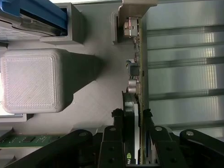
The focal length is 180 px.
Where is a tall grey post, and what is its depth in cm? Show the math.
Location: (34, 80)
Edge pixels: (51, 48), (53, 112)
Size in the image = sqrt((53 - 51)^2 + (112 - 48)^2) = 64 px
Real size ≈ 2.8 cm
Depth = focal length * real size / size in the image = 180 * 2.8 / 64 = 7.9 cm
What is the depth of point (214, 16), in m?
0.218
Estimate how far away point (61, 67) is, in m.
0.079
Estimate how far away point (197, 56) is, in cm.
22.0
